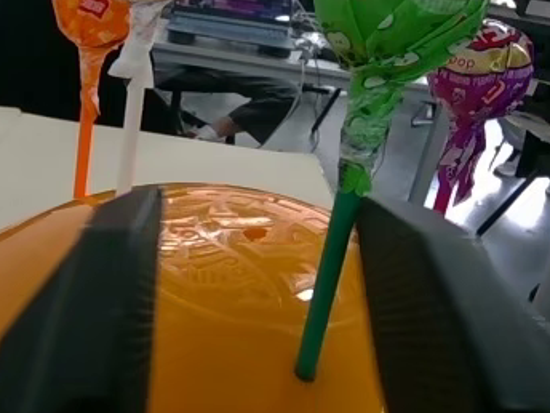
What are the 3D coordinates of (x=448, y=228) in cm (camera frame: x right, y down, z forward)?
(2.5, 0.3, 9.3)

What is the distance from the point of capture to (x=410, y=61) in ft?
0.36

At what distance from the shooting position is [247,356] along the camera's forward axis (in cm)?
11.3

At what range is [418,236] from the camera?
8.8cm

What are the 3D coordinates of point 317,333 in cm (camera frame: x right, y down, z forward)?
(0.7, 2.2, 11.1)

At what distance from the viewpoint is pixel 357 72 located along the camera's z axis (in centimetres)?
11.3

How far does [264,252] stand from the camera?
142 millimetres

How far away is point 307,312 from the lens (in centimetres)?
11.5

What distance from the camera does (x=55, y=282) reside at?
7.4 centimetres

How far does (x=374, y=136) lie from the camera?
4.64 inches

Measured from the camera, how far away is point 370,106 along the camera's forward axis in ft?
0.38
